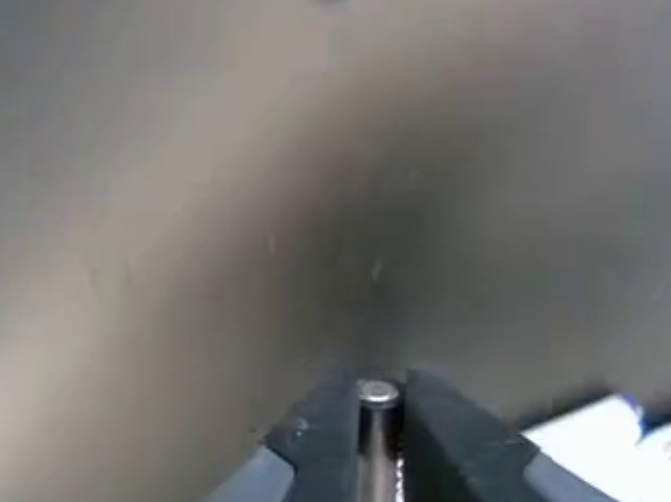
Looking at this photo, what's the depth of the spot at pixel (253, 115)? Don't use digits.
Answer: One hundred forty millimetres.
Measure the straight-line distance from the spot at pixel (425, 187) to the spot at pixel (643, 398). Don't use digits.
Answer: Sixty-seven millimetres.
How far back from the lens is the spot at pixel (649, 169)? Don't use digits.
Answer: One hundred forty millimetres.
Compute the norm of the vector from the spot at pixel (210, 179) to the spot at pixel (253, 115). Don't use digits.
Answer: Sixteen millimetres.
How far back from the lens is the spot at pixel (425, 187)? Don't use digits.
Answer: One hundred forty-two millimetres.
Where along the depth axis is the spot at pixel (210, 179), counting from the camera? Don't use digits.
Answer: One hundred forty-two millimetres.
